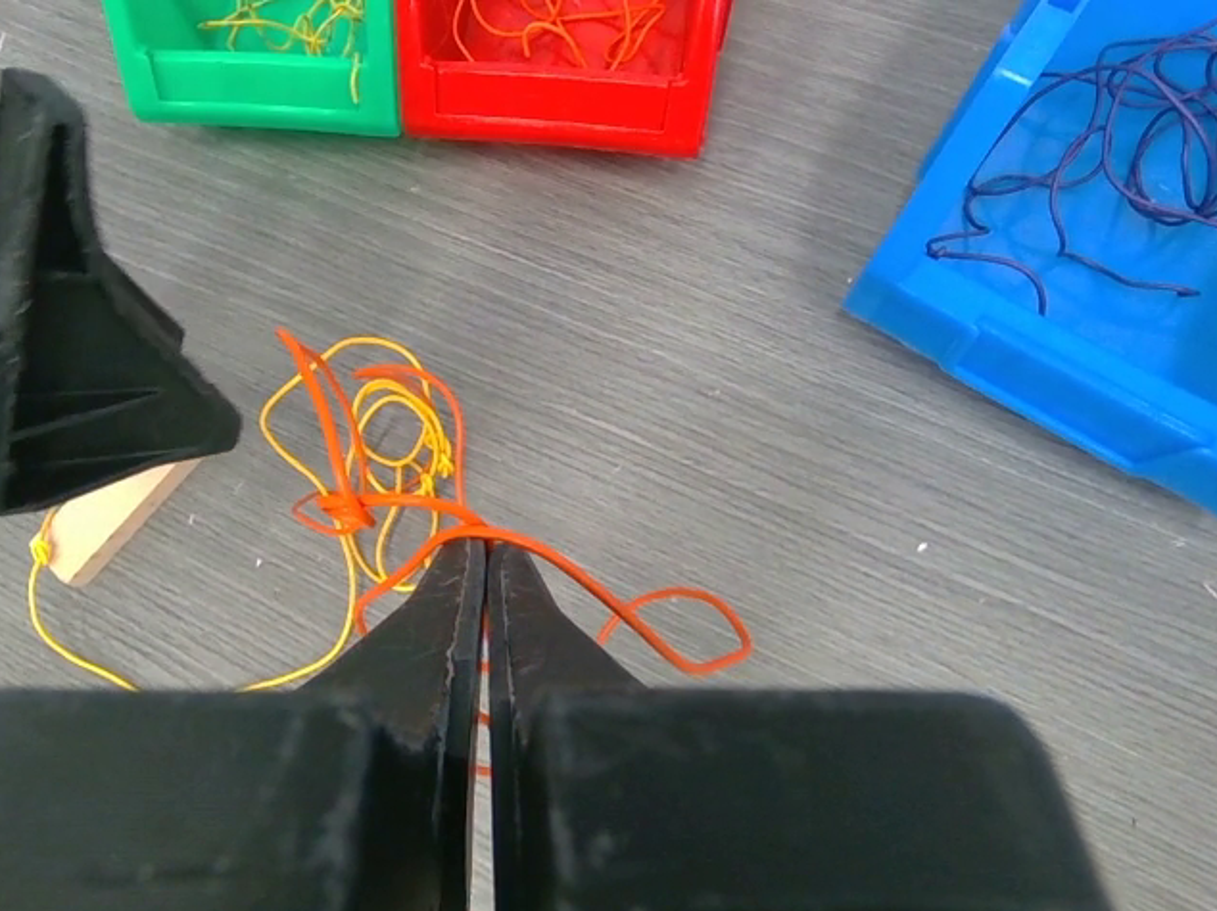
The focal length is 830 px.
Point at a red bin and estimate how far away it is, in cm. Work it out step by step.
Pixel: (528, 71)
Edges: (402, 78), (713, 78)
Apparent size = 713 - 402 = 311 px
True size ~ 11.8 cm
Depth = focal length * true size / apparent size = 830 * 11.8 / 311 = 31.5 cm
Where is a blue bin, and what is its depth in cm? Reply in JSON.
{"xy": [1127, 369], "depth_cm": 25.2}
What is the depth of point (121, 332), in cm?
20.7
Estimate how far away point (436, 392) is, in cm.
33.6
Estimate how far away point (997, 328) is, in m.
0.261
